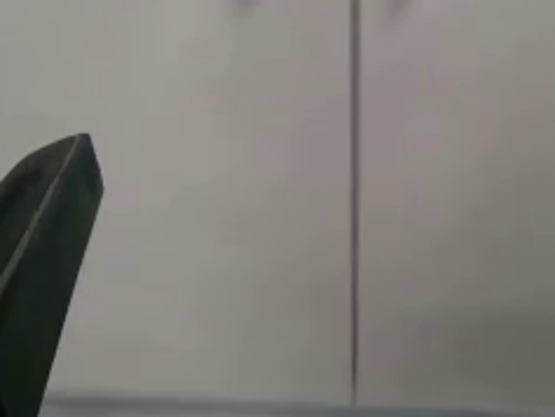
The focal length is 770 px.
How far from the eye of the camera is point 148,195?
1.727ft

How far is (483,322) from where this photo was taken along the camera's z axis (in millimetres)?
597

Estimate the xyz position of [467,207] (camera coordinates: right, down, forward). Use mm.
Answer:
(128, -1, 503)

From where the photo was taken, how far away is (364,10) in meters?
0.402

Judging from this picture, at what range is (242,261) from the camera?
0.569 metres

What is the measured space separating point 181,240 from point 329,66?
192mm

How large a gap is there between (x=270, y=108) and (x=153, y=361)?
1.049 ft

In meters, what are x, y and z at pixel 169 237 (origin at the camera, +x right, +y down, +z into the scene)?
(-0.078, 0.021, 0.557)

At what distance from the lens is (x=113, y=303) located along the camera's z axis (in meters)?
0.627

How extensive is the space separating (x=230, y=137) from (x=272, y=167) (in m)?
0.035

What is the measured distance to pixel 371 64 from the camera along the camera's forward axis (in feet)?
1.398

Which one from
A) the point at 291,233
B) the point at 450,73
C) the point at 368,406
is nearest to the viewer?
the point at 450,73

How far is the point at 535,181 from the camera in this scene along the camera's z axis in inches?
18.86

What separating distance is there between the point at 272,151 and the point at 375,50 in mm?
101

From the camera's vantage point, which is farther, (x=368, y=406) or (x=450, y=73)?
(x=368, y=406)

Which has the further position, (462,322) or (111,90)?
(462,322)

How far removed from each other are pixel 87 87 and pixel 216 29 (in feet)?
0.310

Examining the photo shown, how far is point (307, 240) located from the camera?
54.4 centimetres

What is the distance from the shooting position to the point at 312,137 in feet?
1.550

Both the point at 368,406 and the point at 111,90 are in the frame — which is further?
the point at 368,406

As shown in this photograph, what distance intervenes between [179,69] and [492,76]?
0.595 ft

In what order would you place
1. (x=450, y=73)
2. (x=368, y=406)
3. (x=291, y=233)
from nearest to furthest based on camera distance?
(x=450, y=73), (x=291, y=233), (x=368, y=406)

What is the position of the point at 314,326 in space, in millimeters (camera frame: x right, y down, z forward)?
(31, 96, 622)
